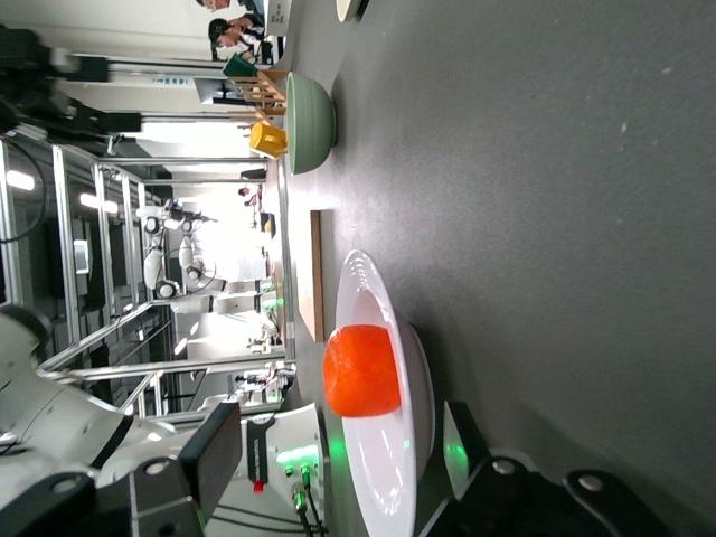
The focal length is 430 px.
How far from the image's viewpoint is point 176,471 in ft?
0.369

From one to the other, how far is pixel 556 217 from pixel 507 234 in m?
0.032

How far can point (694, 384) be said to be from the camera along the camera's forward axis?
11.1 centimetres

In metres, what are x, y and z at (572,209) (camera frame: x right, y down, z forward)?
(0.074, -0.021, 0.151)

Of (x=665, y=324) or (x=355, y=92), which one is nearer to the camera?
(x=665, y=324)

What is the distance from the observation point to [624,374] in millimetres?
132

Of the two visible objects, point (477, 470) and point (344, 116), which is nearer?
point (477, 470)

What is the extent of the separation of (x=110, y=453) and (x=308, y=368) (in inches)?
19.24

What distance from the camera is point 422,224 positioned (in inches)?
11.31

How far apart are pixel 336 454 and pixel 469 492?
66.6 centimetres

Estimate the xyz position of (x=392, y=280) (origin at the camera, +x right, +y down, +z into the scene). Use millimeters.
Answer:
(25, 9, 357)

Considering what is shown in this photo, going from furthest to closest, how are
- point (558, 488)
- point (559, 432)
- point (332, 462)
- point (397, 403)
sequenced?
point (332, 462), point (397, 403), point (559, 432), point (558, 488)

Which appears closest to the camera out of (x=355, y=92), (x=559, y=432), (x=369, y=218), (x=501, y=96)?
(x=559, y=432)

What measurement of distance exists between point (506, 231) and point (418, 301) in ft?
0.395

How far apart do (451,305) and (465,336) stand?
2.3 cm

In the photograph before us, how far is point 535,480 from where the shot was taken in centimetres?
11.2

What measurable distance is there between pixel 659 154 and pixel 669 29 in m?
0.032

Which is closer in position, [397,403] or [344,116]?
[397,403]

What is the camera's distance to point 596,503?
0.094 m

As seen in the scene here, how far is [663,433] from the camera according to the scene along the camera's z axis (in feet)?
0.394

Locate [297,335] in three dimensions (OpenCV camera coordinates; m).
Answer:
(-0.213, 0.215, 1.428)

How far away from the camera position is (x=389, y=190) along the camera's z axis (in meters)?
0.353

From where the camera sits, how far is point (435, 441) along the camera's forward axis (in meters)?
0.277
